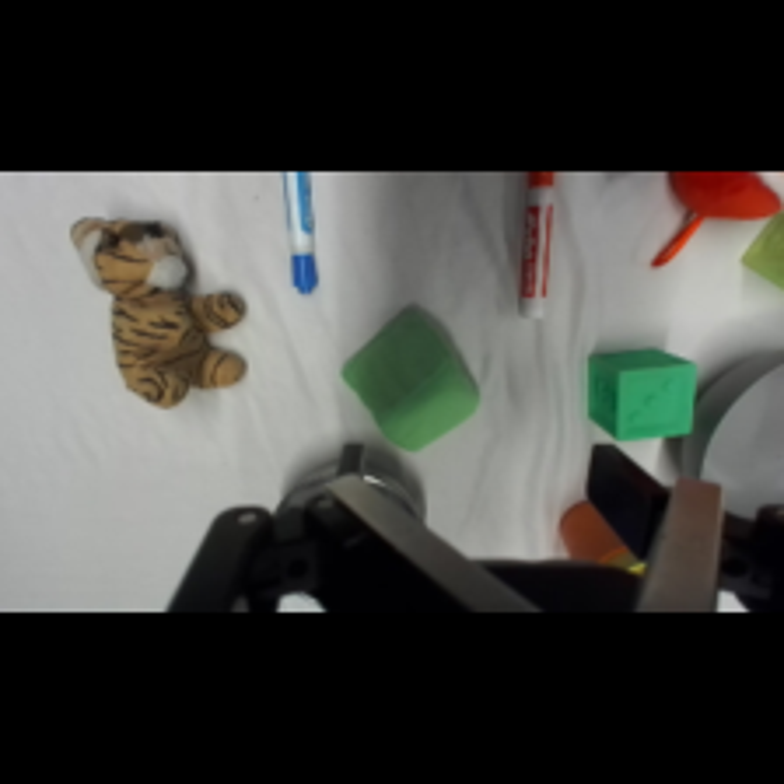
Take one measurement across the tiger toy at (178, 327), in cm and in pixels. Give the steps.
Real span ≈ 12.5 cm
Endpoints: (140, 221), (199, 386)
Span in pixels = sqrt((199 - 140)^2 + (386 - 221)^2) = 175 px
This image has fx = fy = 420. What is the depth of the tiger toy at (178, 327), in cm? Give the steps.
Distance from the camera = focal length * real span / span in pixels = 420 * 12.5 / 175 = 30.0 cm
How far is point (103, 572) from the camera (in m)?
0.422
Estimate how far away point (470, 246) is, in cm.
32.8
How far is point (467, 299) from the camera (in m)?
0.339
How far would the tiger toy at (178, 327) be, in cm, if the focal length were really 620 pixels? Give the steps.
Distance from the camera = focal length * real span / span in pixels = 620 * 12.5 / 175 = 44.3 cm
